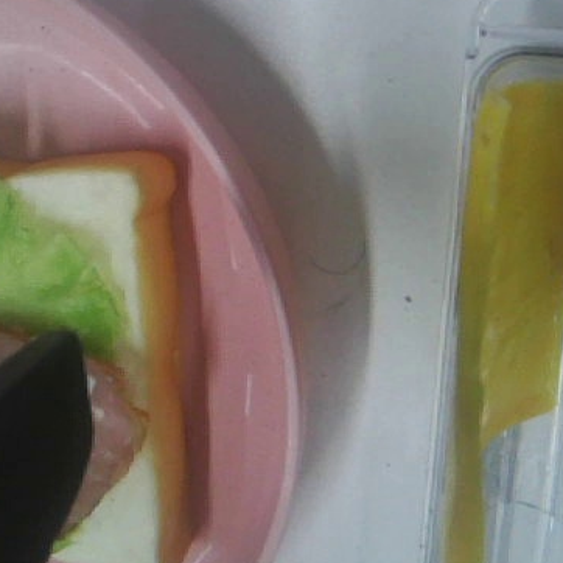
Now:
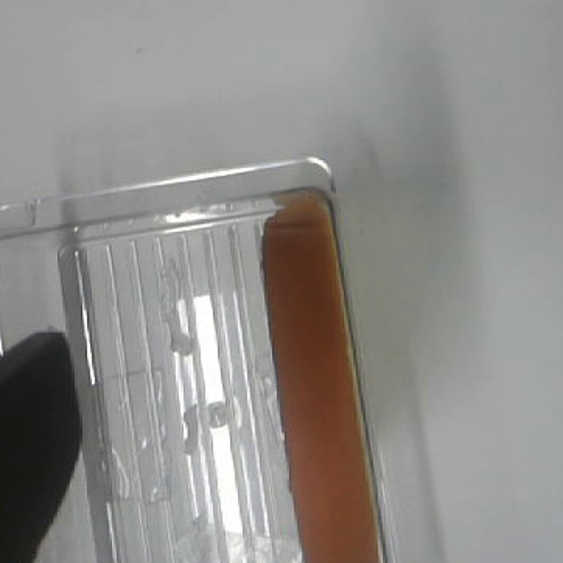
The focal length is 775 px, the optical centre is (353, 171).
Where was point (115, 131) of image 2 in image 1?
out of view
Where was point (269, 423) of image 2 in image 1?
out of view
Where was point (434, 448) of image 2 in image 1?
out of view
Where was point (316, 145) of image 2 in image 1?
out of view
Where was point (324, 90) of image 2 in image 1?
out of view
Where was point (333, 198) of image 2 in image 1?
out of view
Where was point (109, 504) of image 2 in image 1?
[497, 501]
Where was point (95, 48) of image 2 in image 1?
out of view
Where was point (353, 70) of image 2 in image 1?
out of view
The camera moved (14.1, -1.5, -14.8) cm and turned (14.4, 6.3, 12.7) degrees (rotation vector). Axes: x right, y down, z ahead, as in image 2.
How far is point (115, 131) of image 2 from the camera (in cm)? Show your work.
In image 1: out of view, so can't triangulate
Depth ≈ 33.7 cm
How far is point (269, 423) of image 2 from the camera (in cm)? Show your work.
In image 1: out of view, so can't triangulate
Depth ≈ 32.5 cm
